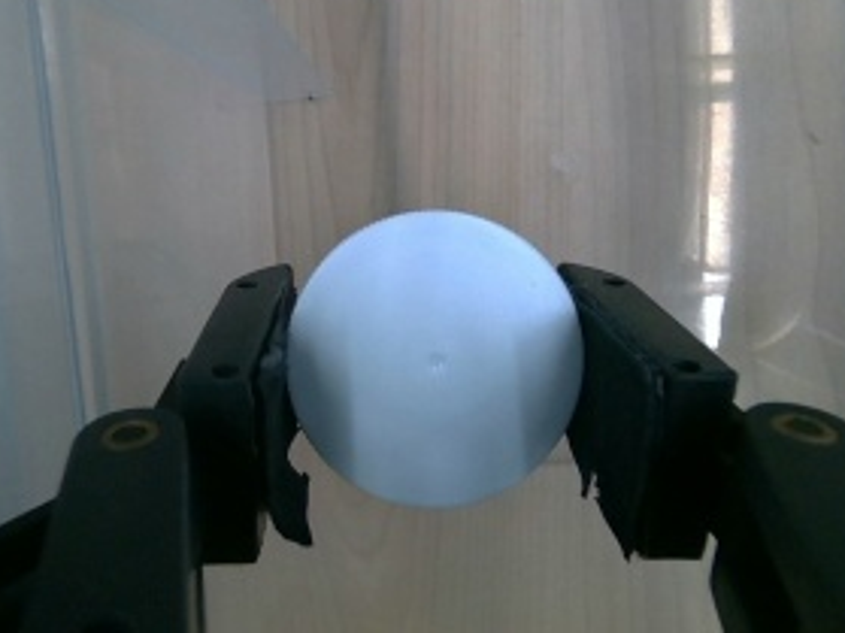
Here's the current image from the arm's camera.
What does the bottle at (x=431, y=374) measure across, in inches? Around 1.4 inches.
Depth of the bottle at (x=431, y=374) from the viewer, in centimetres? Around 7.7 centimetres.
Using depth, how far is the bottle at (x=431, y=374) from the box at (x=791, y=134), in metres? Around 0.122 metres.
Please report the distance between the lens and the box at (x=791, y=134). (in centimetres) Around 14.8 centimetres.
